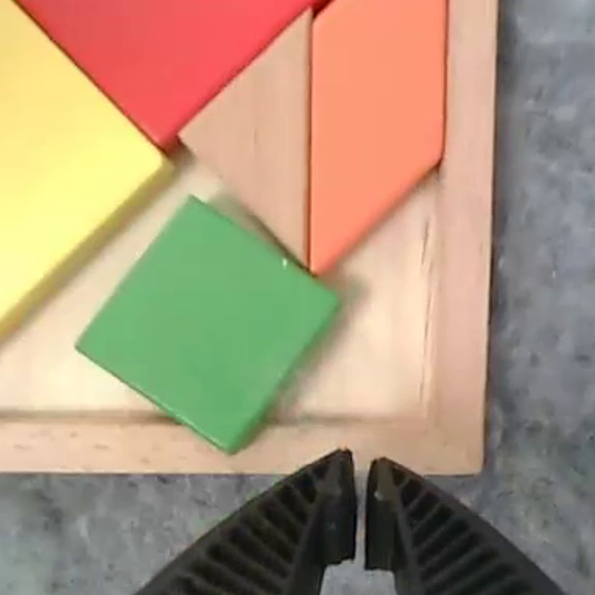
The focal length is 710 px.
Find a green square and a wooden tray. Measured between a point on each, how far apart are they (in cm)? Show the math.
Green square: at (209, 321), depth ≈ 13.5 cm
Wooden tray: at (393, 387), depth ≈ 14.6 cm
Gap in the image plane ≈ 3.7 cm
Depth gap = 14.6 − 13.5 = 1.1 cm
Distance = √(gap in the image plane² + depth gap²) = √(3.7² + 1.1²) = 3.9 cm
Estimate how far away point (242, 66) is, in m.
0.133
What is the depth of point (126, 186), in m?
0.135
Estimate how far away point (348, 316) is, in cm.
14.5
